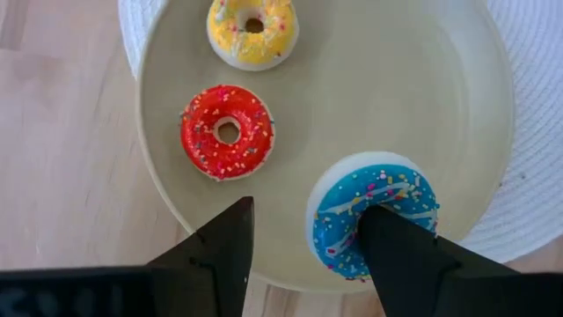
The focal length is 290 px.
Pulling a string tight with the mini red donut at (227, 132) as the anchor and the mini blue donut at (346, 192) as the far end, which way does it stretch in the image, left or right? right
For someone standing opposite the camera and facing it, is the mini red donut at (227, 132) to their left or right of the mini blue donut at (346, 192)? right
If pixel rows were numbered from the bottom of the photo upward, which of the mini blue donut at (346, 192) or the mini red donut at (227, 132) would sit on a higher-numbered row? the mini red donut
Compared with the mini red donut at (227, 132), does the mini blue donut at (346, 192) need the focus ring turned more toward infinity? no
